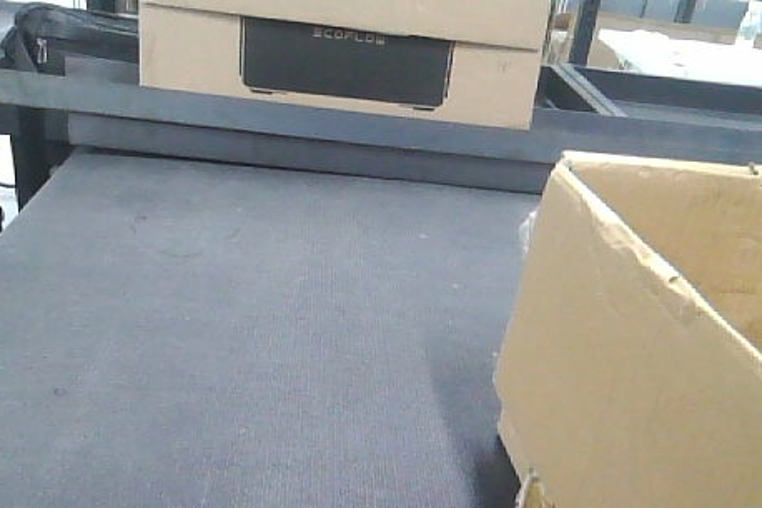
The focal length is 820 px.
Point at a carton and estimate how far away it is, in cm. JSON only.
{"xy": [440, 59], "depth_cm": 106.9}
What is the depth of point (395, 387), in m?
0.635
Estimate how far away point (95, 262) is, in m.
0.777
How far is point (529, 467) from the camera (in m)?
0.518
